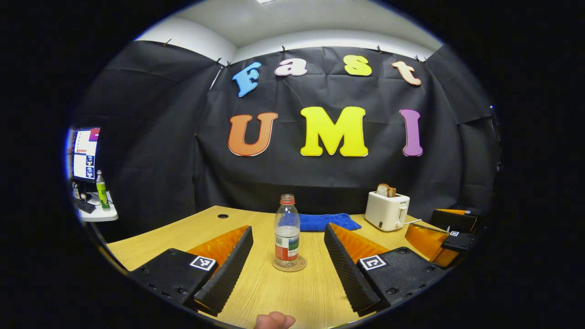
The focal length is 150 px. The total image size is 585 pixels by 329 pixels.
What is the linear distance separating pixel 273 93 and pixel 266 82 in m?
0.151

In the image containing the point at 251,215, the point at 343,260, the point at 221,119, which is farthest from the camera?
the point at 221,119

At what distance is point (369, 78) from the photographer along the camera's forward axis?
0.651 metres

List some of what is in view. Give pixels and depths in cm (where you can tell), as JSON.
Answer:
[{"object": "wooden table", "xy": [183, 233], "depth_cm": 35.3}, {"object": "green bottle", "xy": [100, 189]}, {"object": "clear water bottle", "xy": [287, 229]}, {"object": "monitor", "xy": [84, 148]}, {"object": "white toaster", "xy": [386, 211], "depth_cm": 43.5}, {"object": "round coaster", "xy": [289, 264], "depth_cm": 27.5}]

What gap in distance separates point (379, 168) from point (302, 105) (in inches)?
21.40

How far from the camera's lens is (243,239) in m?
0.111

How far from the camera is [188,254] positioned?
0.063 metres

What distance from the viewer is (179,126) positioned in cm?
65.2

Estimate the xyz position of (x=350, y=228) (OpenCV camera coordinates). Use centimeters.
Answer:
(22.5, 26.7, 48.7)

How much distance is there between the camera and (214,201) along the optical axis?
775 millimetres

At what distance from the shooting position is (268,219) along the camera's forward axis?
61.8 cm

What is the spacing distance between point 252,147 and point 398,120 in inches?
32.54

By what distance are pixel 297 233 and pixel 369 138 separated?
61.7 centimetres

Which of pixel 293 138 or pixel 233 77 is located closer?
pixel 293 138

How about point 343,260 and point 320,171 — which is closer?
point 343,260

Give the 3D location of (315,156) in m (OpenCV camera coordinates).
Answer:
(0.107, -0.062, 0.672)

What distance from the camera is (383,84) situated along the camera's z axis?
24.90 inches

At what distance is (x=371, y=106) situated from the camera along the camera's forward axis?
64.4cm
